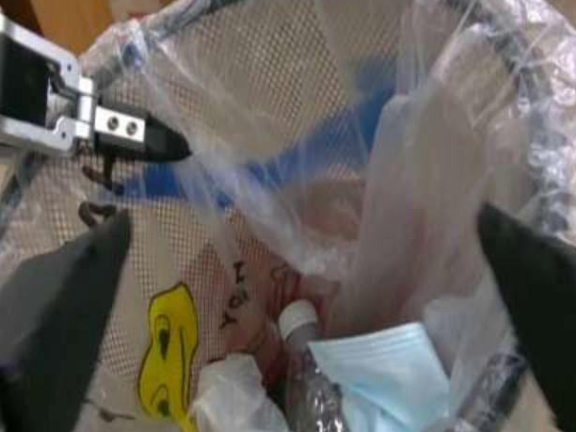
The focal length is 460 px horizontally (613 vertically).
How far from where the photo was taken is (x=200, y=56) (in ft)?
0.90

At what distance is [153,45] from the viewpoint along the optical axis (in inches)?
10.39

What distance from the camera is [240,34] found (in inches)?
10.73

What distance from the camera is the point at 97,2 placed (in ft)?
4.44

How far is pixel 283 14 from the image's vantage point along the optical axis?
26.7cm

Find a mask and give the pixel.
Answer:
(382, 381)

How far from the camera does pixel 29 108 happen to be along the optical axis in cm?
22.1

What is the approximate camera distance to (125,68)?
10.25 inches
